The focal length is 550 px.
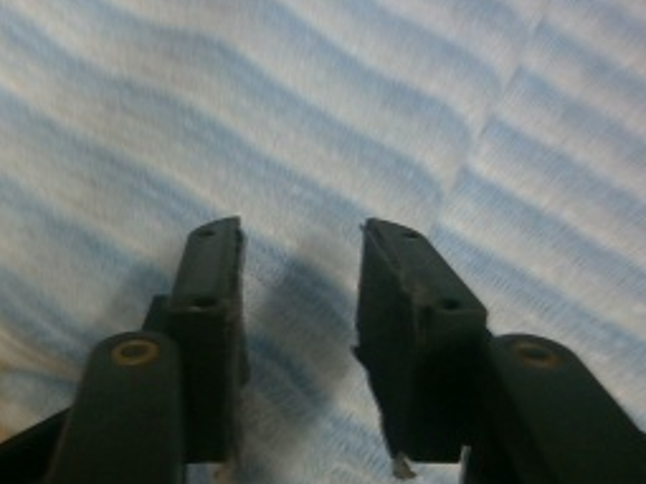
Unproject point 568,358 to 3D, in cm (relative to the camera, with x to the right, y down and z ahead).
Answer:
(3.1, 1.5, 7.5)

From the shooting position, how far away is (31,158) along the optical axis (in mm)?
137

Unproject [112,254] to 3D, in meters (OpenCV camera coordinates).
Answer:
(-0.054, 0.003, 0.136)

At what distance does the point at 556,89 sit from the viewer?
18.0cm

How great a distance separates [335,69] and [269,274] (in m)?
0.065

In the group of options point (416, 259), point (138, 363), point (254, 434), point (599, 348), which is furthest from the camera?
point (599, 348)

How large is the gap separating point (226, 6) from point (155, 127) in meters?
0.045

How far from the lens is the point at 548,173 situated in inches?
6.76

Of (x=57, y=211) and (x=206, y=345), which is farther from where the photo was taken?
(x=57, y=211)

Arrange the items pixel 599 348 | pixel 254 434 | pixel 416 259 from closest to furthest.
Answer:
pixel 416 259
pixel 254 434
pixel 599 348

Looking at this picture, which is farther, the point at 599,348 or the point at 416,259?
the point at 599,348

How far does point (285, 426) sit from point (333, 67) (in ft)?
0.335

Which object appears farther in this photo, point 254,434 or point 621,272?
point 621,272

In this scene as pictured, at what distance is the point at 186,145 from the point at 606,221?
12.4 centimetres

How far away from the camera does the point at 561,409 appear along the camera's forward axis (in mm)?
66

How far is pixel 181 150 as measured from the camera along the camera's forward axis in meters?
0.147

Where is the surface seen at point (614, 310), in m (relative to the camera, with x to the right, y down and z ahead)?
(0.081, 0.019, 0.166)

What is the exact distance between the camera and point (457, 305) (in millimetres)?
80

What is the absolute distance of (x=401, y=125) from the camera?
0.165 m

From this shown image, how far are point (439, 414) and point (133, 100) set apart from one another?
0.378 feet

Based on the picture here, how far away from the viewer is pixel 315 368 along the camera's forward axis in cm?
13.4

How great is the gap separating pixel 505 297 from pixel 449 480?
0.053m

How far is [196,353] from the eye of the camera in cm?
7.6
